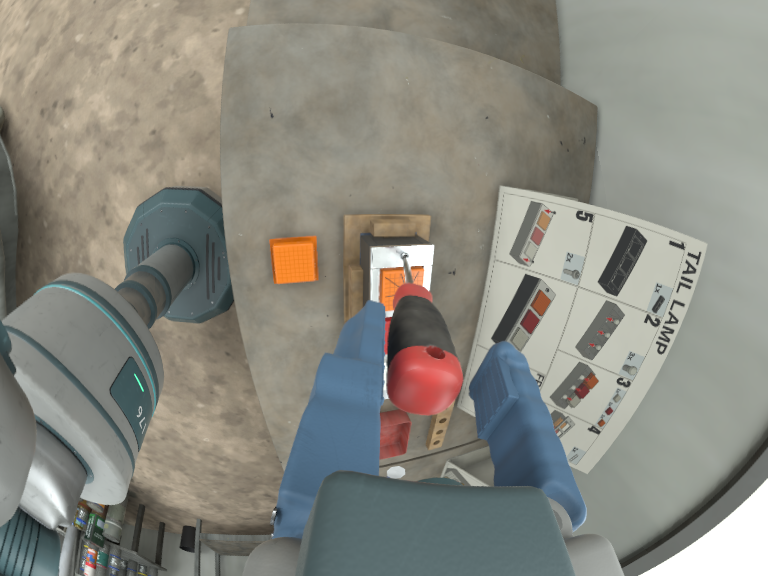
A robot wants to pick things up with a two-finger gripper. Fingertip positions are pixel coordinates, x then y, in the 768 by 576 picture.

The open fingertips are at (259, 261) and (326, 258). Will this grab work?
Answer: Yes

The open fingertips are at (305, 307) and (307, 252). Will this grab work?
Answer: No

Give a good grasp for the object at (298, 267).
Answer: [[263, 262], [322, 258]]

